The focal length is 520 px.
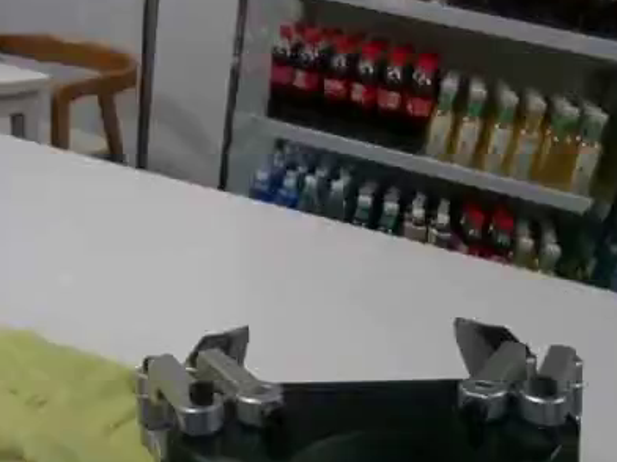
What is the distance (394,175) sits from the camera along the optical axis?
1.567m

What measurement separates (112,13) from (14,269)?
6.173ft

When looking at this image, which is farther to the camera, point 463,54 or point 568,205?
point 463,54

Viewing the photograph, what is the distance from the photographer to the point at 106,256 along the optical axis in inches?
19.10

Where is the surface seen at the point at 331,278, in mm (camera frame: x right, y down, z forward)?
(23, 47, 514)

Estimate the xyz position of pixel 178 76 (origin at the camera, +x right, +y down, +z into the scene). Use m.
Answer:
(-0.499, -0.599, 2.043)

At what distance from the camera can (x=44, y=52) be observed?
1831mm

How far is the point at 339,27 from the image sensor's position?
61.95 inches

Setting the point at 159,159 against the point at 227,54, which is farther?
the point at 159,159

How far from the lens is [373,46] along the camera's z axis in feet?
4.306

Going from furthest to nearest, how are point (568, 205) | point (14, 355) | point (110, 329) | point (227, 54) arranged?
point (227, 54)
point (568, 205)
point (110, 329)
point (14, 355)

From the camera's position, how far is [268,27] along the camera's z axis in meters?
1.524

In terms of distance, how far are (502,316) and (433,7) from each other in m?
0.914

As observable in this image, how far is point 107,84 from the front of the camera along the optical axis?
1.540 m

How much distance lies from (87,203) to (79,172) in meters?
0.104

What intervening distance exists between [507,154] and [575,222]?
277 mm

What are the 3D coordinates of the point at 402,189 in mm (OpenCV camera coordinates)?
(280, -124, 1536)

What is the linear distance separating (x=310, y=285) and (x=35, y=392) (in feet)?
0.804

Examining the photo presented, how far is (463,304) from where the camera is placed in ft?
1.667

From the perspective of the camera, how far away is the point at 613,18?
1.135 m

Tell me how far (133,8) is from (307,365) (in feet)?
6.514

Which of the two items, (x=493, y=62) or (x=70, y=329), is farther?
(x=493, y=62)

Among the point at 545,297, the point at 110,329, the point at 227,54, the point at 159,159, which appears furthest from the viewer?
the point at 159,159
